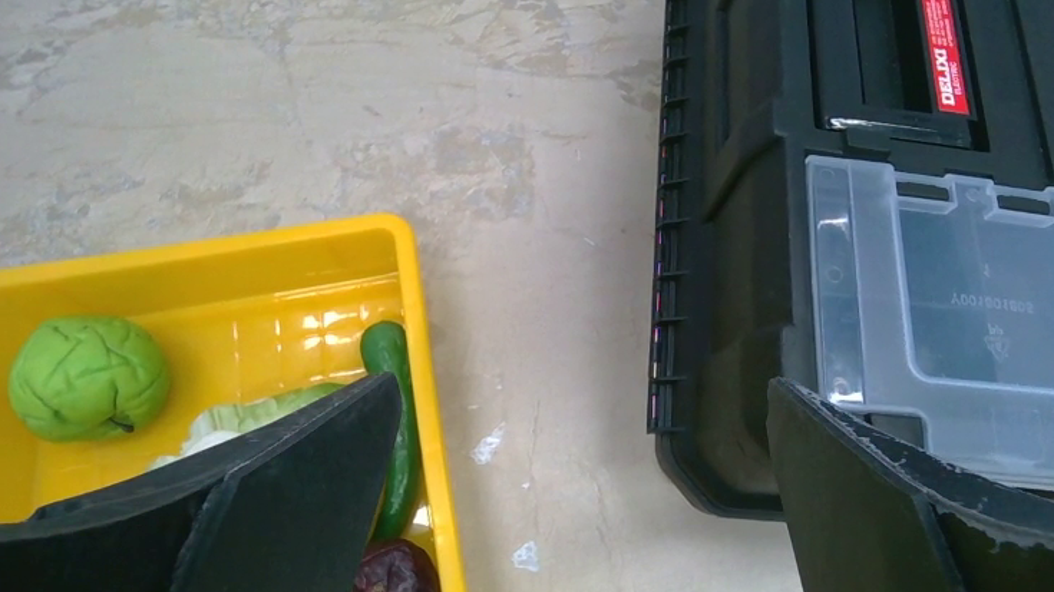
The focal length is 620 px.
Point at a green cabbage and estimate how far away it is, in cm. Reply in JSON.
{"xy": [86, 374], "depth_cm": 31.8}
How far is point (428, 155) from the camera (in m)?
0.460
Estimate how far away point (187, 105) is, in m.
0.450
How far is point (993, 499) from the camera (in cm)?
7.6
